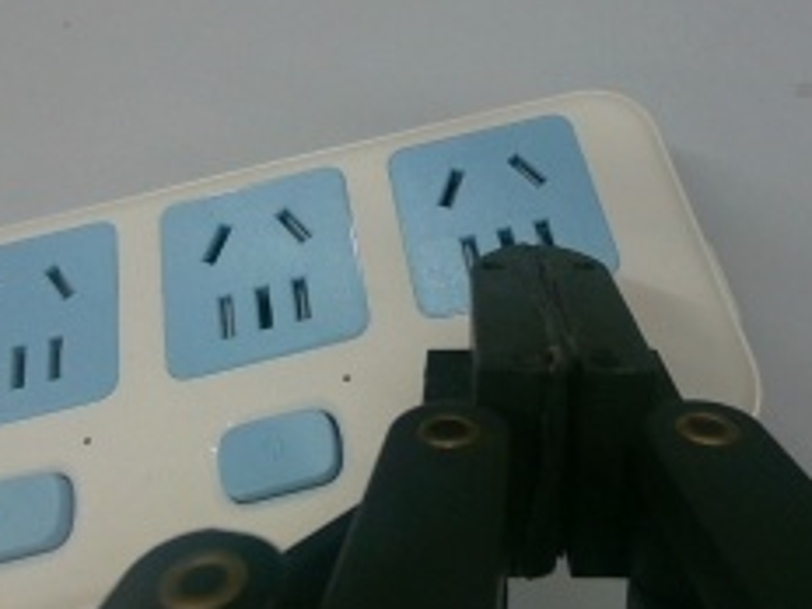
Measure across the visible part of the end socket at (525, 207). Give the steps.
Actual size ≈ 3.4 cm
Endpoints: (404, 238), (594, 190)
Apparent size = sqrt((594 - 404)^2 + (238 - 190)^2) = 196 px
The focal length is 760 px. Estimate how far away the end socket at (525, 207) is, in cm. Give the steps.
Depth = focal length * actual size / apparent size = 760 * 3.4 / 196 = 13.2 cm
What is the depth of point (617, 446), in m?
0.075
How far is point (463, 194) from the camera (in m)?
0.133
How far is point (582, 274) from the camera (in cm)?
9.2
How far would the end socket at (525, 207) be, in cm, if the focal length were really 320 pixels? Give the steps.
Depth = focal length * actual size / apparent size = 320 * 3.4 / 196 = 5.6 cm
